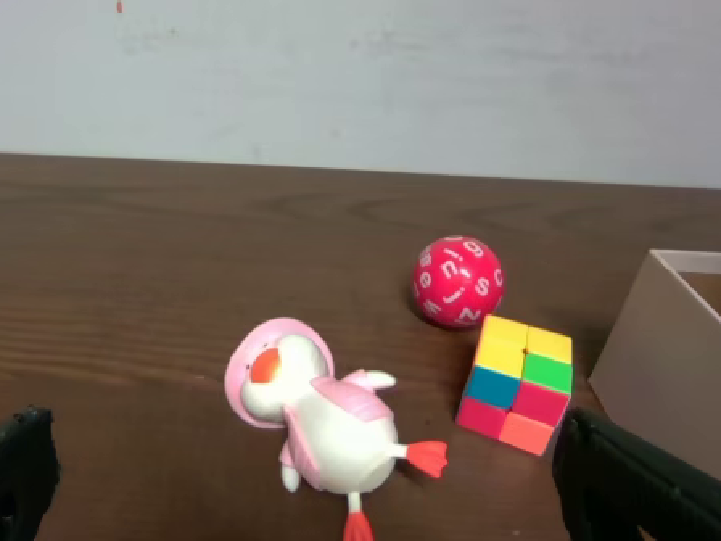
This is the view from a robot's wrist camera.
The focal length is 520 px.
Only counting the approach direction, the colour cube at (x=514, y=403) is forward of the fingertip plane by 14.4 centimeters.
Along where the gripper points, the separation between its tips and the red toy at (x=457, y=277) is 23.2 centimeters.
Measured against the claw, the red toy at (x=457, y=277) lies right.
